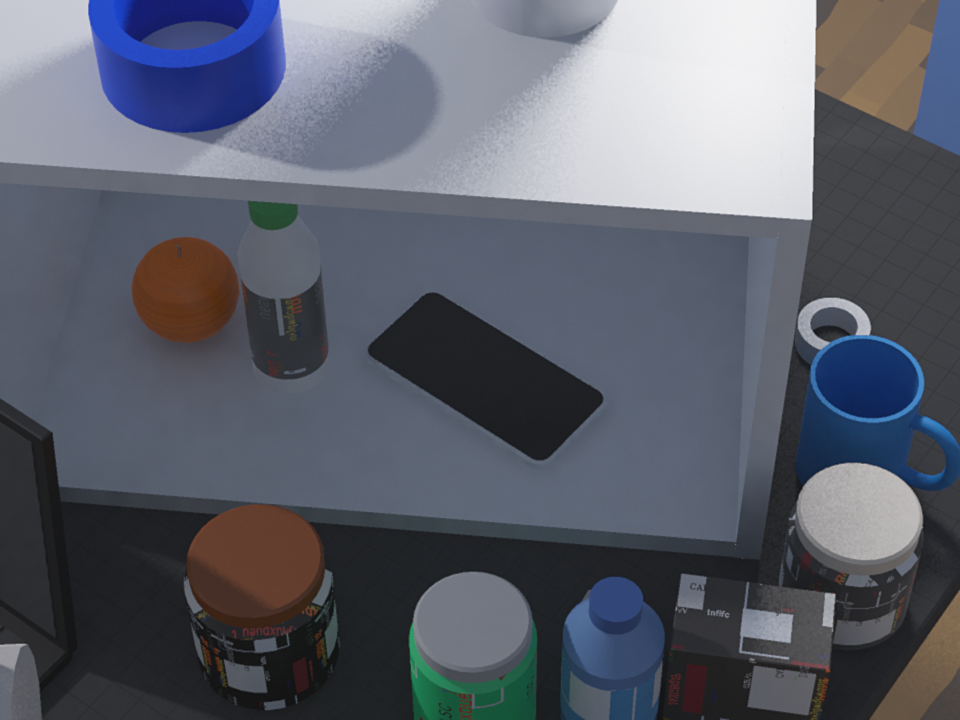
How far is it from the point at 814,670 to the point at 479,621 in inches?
7.47

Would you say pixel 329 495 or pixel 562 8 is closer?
pixel 562 8

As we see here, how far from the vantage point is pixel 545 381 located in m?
1.476

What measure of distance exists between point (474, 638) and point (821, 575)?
0.215m

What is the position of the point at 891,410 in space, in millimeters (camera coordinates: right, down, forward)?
(264, 32, 1445)

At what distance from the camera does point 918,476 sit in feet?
4.662

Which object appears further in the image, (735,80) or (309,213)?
(309,213)

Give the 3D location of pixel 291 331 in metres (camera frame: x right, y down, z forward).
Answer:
(-0.120, -0.018, 1.434)

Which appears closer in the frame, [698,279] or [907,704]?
[698,279]

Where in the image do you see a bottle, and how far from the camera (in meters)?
(612, 655), 1.257 meters

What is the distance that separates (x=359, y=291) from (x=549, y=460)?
19.7cm

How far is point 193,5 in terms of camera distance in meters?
1.267

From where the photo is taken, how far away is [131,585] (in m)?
1.406

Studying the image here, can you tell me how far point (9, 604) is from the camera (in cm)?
137.2

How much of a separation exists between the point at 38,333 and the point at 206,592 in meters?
0.272

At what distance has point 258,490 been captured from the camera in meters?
1.432

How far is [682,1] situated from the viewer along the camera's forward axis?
50.53 inches

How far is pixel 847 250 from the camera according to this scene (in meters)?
1.580
